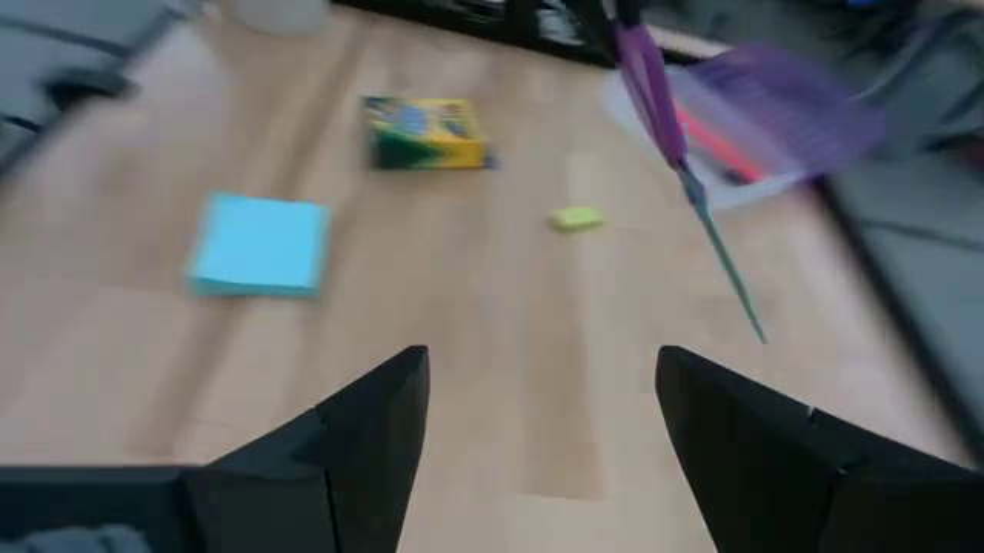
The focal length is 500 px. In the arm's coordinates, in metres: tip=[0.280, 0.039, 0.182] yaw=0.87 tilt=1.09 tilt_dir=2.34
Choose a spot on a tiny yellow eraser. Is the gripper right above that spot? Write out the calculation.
Tiny yellow eraser: at (577, 218)
Where the gripper would land: below the picture
Offset right in the picture ≈ 0.101 m
Offset up in the picture ≈ 0.277 m
Picture right, in the arm's axes = (cos(yaw), sin(yaw)) = (cos(0.87), sin(0.87)) = (0.645, 0.764)
Picture up, in the arm's axes = (-sin(yaw), cos(yaw)) = (-0.764, 0.645)
Move = offset right × picture right + offset up × picture up = 0.101 × (0.645, 0.764) + 0.277 × (-0.764, 0.645) = (-0.146, 0.256) m
Goal = tip + move = (0.280, 0.039) + (-0.146, 0.256) = (0.134, 0.295) m
Distance to move = √((-0.146)² + 0.256²) = 0.295 m
Lined up (within 0.02 m)? 0.295 ≥ 0.02, so no
